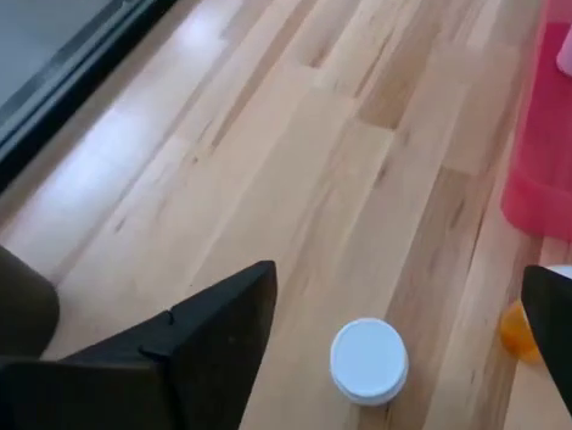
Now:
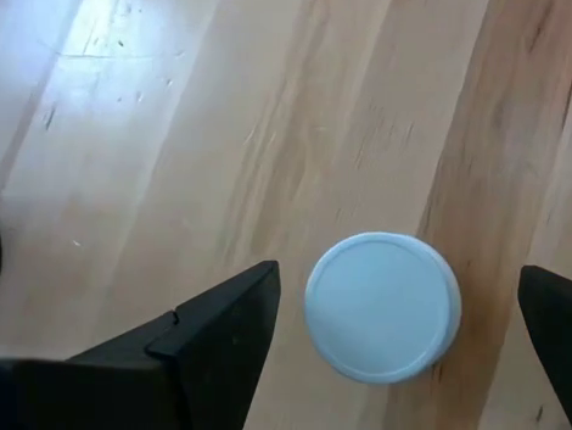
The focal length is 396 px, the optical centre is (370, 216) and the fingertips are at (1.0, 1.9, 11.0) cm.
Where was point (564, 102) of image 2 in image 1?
[469, 260]
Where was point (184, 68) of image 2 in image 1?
[230, 206]
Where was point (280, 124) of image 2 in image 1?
[296, 248]
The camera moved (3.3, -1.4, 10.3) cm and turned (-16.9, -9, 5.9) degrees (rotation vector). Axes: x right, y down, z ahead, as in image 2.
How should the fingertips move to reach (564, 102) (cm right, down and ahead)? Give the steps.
Match in image 1: (469, 260)
Lens distortion: small
Corrected for the turn = (469, 260) rotated by (16.9, 9, -5.9) degrees = (539, 127)
Parallax in x = 539 - 564 = -25 px
Pixels from centre = 539 - 370 = 169 px
Depth = (focal length * move right - pixels from centre * move ahead) / parallax = (396 * 3.3 - 169 * 10.3) / (-25) = (1306.8 - 1740.7) / (-25) = -433.9 / (-25) = 17.4 cm
Right of the camera = (x - centre x) * depth / focal length = (564 - 370) * 17.4 / 396 = 8.5 cm
Down from the camera = (y - centre y) * depth / focal length = (102 - 216) * 17.4 / 396 = -5.0 cm
From the fingertips = (right, down, depth) - fingertips = (8.5, -5.0, 17.4) - (1.0, 1.9, 11.0) = (7.5, -6.9, 6.4) cm
If I closed now, would that point be between the fingertips? no
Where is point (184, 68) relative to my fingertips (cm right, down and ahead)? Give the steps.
Match in image 1: (230, 206)
Lens distortion: small
Corrected for the turn = (230, 206) rotated by (16.9, 9, -5.9) degrees = (286, 99)
Parallax in x = 286 - 184 = 102 px
Pixels from centre = 286 - 370 = -84 px
Depth = (focal length * move right - pixels from centre * move ahead) / parallax = (396 * 3.3 - (-84) * 10.3) / 102 = (1306.8 - (-865.2)) / 102 = 2172 / 102 = 21.3 cm
Right of the camera ~ -10.2 cm
Down from the camera ~ -8.1 cm
From the fingertips = (right, down, depth) - fingertips = (-10.2, -8.1, 21.3) - (1.0, 1.9, 11.0) = (-11.2, -10.0, 10.3) cm
If I closed now, would that point be between the fingertips? no
